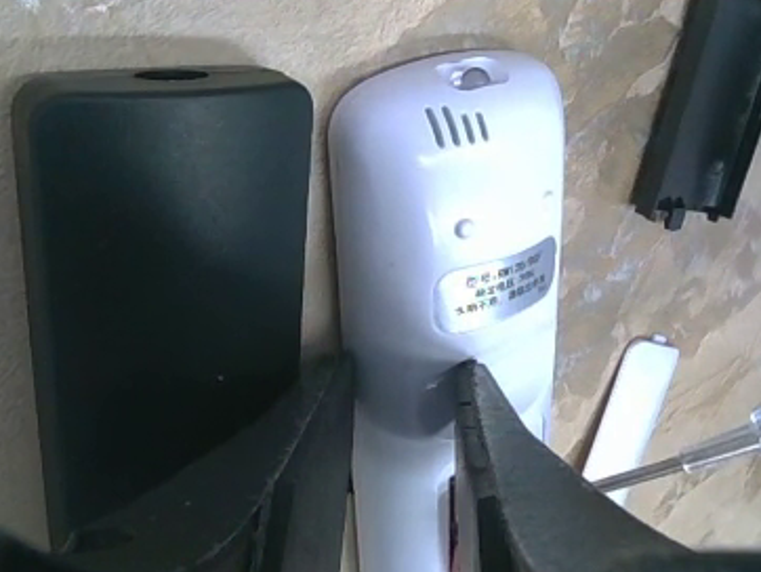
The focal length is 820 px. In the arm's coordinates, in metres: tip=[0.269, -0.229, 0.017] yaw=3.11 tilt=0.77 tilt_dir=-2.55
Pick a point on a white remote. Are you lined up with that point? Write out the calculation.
White remote: pixel (444, 259)
Where the gripper would land if lowered straight down: (401, 379)
Error right in the image ≈ 0.002 m
Error up in the image ≈ 0.027 m
Image right, in the arm's axes = (cos(yaw), sin(yaw)) = (cos(3.11), sin(3.11)) = (-1.000, 0.032)
Image up, in the arm's axes = (-sin(yaw), cos(yaw)) = (-0.032, -1.000)
Move = error right × image right + error up × image up = 0.002 × (-1.000, 0.032) + 0.027 × (-0.032, -1.000) = (-0.003, -0.027) m
New position = tip + move = (0.269, -0.229) + (-0.003, -0.027) = (0.266, -0.256) m
Distance to move = √((-0.003)² + (-0.027)²) = 0.027 m
Lined up (within 0.02 m)? 0.027 ≥ 0.02, so no
